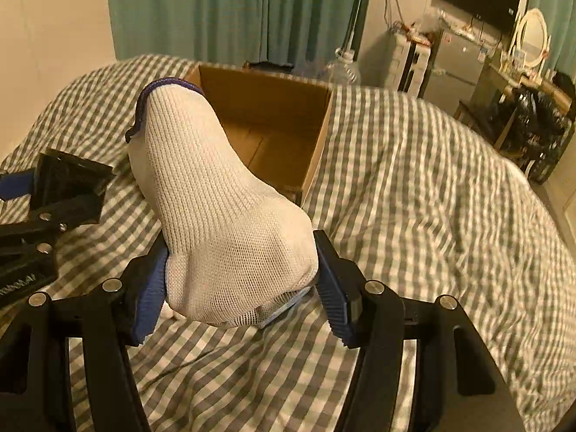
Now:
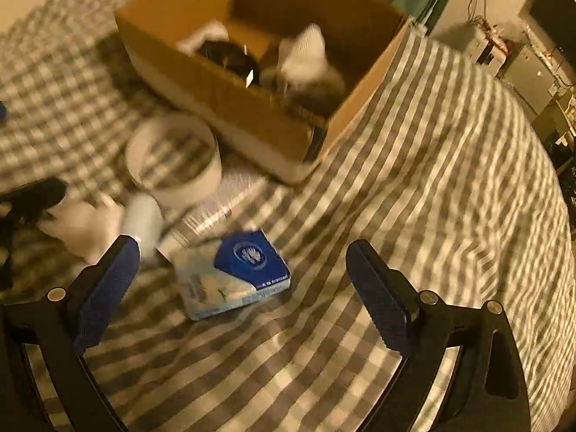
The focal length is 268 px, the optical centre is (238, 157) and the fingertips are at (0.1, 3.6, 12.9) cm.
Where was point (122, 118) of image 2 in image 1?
[138, 205]
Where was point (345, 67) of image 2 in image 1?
[300, 142]
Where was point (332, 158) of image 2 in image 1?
[308, 203]
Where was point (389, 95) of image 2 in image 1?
[333, 145]
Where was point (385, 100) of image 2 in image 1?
[331, 149]
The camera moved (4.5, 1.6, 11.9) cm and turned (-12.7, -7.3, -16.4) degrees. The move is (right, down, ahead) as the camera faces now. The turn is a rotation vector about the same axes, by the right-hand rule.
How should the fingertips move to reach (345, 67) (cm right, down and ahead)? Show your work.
In image 1: (300, 142)
Lens distortion: too large to triangulate
Depth by eye ≈ 29.2 cm
Right of the camera ≈ 13.0 cm
Down from the camera ≈ -10.9 cm
From the fingertips = (right, down, depth) − fingertips = (13.0, -10.9, 29.2) − (0.1, 3.6, 12.9) = (12.9, -14.5, 16.3) cm
Would closing now pinch that exact spot? no
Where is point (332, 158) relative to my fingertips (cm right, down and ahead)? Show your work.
In image 1: (308, 203)
Lens distortion: too large to triangulate
Depth by eye ≈ 24.2 cm
Right of the camera ≈ 8.9 cm
Down from the camera ≈ 0.1 cm
From the fingertips = (right, down, depth) − fingertips = (8.9, 0.1, 24.2) − (0.1, 3.6, 12.9) = (8.8, -3.5, 11.3) cm
Would closing now pinch that exact spot? no
